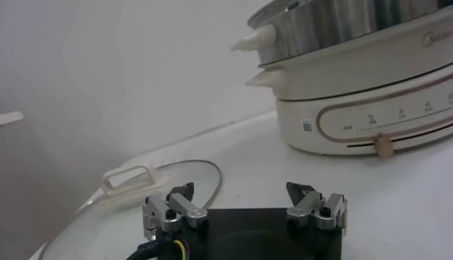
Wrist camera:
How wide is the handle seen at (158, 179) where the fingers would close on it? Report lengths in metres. It measures about 0.043 metres.
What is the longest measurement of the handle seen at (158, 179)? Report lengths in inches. Roughly 4.0 inches.
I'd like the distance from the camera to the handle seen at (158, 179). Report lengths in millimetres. 381 millimetres or so.
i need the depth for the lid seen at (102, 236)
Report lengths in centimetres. Roughly 33.1 centimetres.
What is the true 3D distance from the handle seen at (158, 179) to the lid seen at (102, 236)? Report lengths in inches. About 4.3 inches, straight-line.
